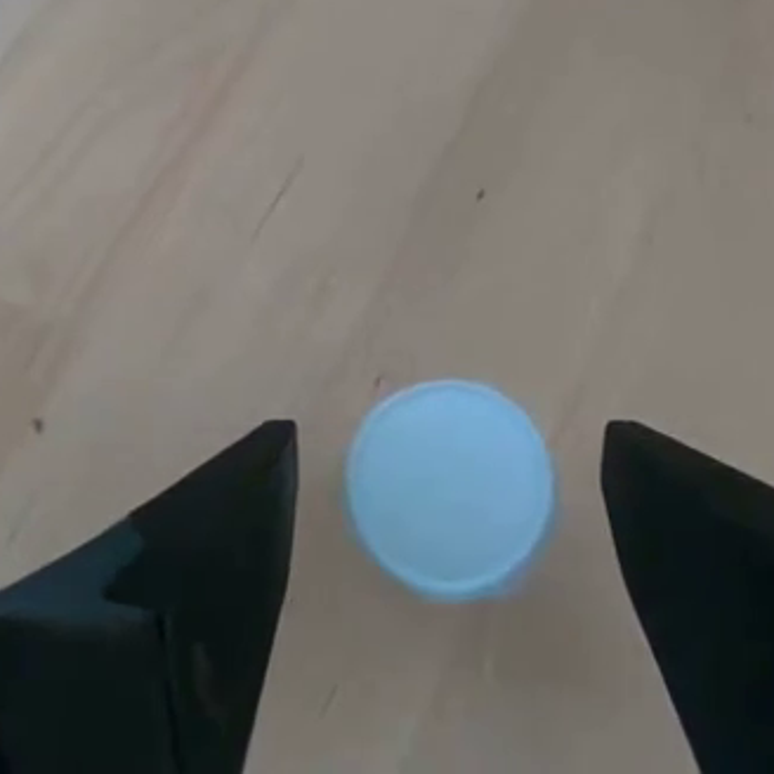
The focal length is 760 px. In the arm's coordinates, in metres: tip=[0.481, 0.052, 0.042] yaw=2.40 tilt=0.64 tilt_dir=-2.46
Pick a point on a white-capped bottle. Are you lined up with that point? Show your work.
White-capped bottle: at (447, 487)
Going straight down, the gripper lands at: (456, 475)
Error right in the picture ≈ -0.004 m
Error up in the picture ≈ -0.003 m
Picture right, in the arm's axes = (cos(yaw), sin(yaw)) = (cos(2.40), sin(2.40)) = (-0.737, 0.675)
Picture up, in the arm's axes = (-sin(yaw), cos(yaw)) = (-0.675, -0.737)
Move = error right × picture right + error up × picture up = -0.004 × (-0.737, 0.675) + (-0.003) × (-0.675, -0.737) = (0.005, 0.000) m
Goal = tip + move = (0.481, 0.052) + (0.005, 0.000) = (0.486, 0.052) m
Distance to move = √(0.005² + 0.000²) = 0.005 m
Lined up (within 0.02 m)? 0.005 < 0.02, so yes
